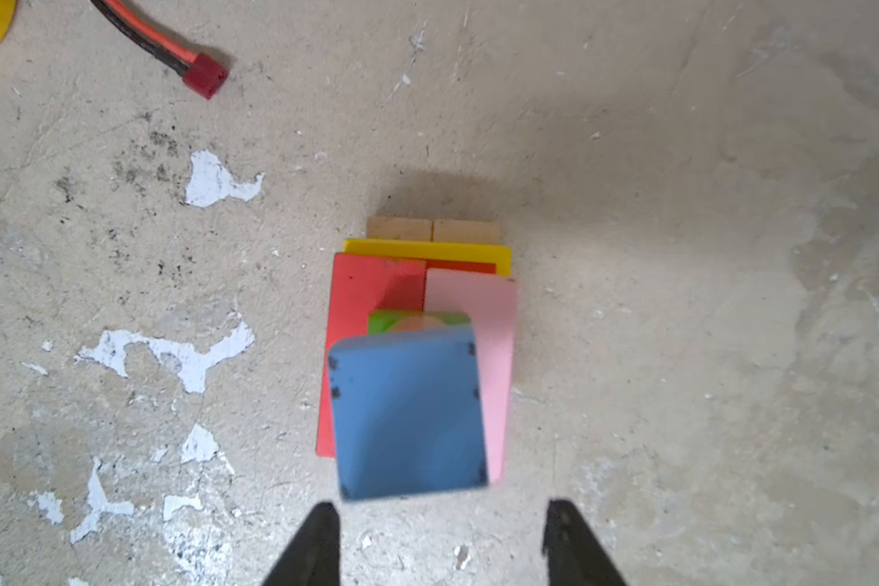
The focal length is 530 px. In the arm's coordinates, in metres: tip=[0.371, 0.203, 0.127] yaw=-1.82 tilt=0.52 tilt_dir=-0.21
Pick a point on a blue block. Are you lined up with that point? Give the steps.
Blue block: at (405, 410)
Spot straight below the gripper: (435, 507)
Gap right in the picture ≈ -0.006 m
Gap up in the picture ≈ 0.018 m
Picture right, in the arm's axes = (cos(yaw), sin(yaw)) = (cos(-1.82), sin(-1.82)) = (-0.247, -0.969)
Picture up, in the arm's axes = (-sin(yaw), cos(yaw)) = (0.969, -0.247)
Move = gap right * picture right + gap up * picture up = -0.006 * (-0.247, -0.969) + 0.018 * (0.969, -0.247) = (0.019, 0.001) m
New position = tip + move = (0.371, 0.203) + (0.019, 0.001) = (0.390, 0.204) m
Length of the move = sqrt(0.019^2 + 0.001^2) = 0.019 m
Lined up (within 0.02 m)? 0.019 < 0.02, so yes
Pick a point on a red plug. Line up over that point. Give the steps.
Red plug: at (204, 76)
Spot straight below the gripper: (435, 507)
Gap right in the picture ≈ -0.091 m
Gap up in the picture ≈ 0.114 m
Picture right, in the arm's axes = (cos(yaw), sin(yaw)) = (cos(-1.82), sin(-1.82)) = (-0.247, -0.969)
Picture up, in the arm's axes = (-sin(yaw), cos(yaw)) = (0.969, -0.247)
Move = gap right * picture right + gap up * picture up = -0.091 * (-0.247, -0.969) + 0.114 * (0.969, -0.247) = (0.133, 0.060) m
New position = tip + move = (0.371, 0.203) + (0.133, 0.060) = (0.504, 0.263) m
Length of the move = sqrt(0.133^2 + 0.060^2) = 0.146 m
Lined up before the move (within 0.02 m)? 0.146 >= 0.02, so no
